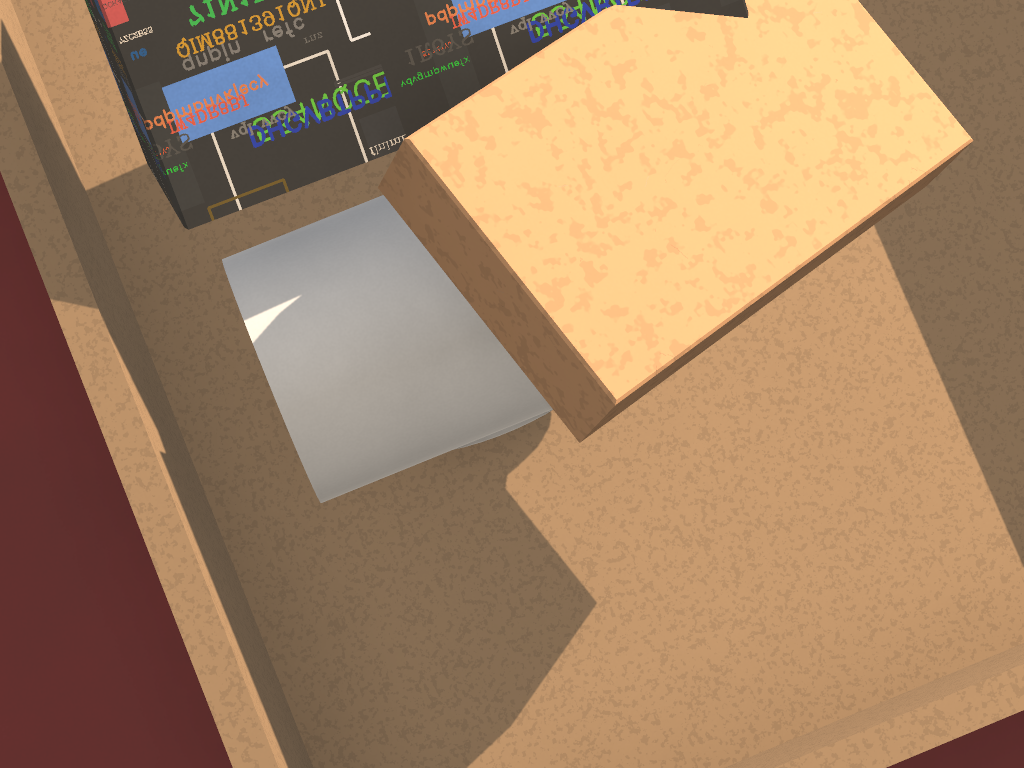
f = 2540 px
[INFO] distant one of the surface at (97, 240), the surface at (570, 254): the surface at (97, 240)
[INFO] distant one of the box at (664, 184), the surface at (915, 419): the surface at (915, 419)
[INFO] distant one of the surface at (816, 81), the surface at (712, 563): the surface at (712, 563)
[INFO] distance from camera to the surface at (952, 657): 74.8 cm
[INFO] the surface at (755, 18) camera distance: 65.3 cm
